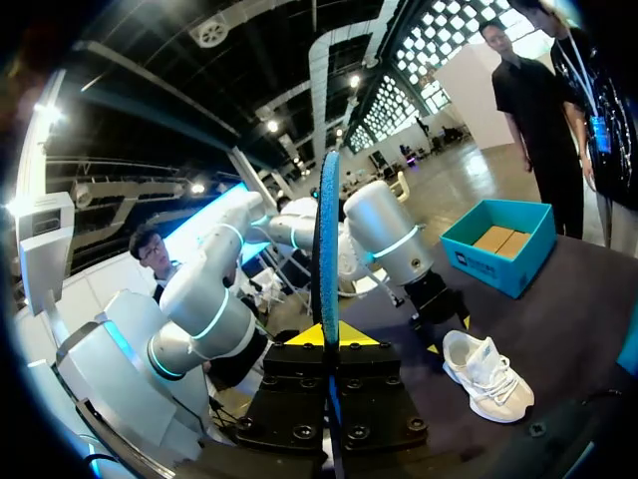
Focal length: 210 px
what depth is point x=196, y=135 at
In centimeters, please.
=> Close to 398.1 cm.
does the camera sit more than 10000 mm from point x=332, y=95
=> No.
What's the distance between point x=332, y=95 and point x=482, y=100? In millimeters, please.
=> Straight line: 4899 mm.
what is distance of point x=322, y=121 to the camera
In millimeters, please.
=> Roughly 6646 mm from the viewpoint.
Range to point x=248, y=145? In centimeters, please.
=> Close to 618.2 cm.
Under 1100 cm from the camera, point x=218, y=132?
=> Yes.
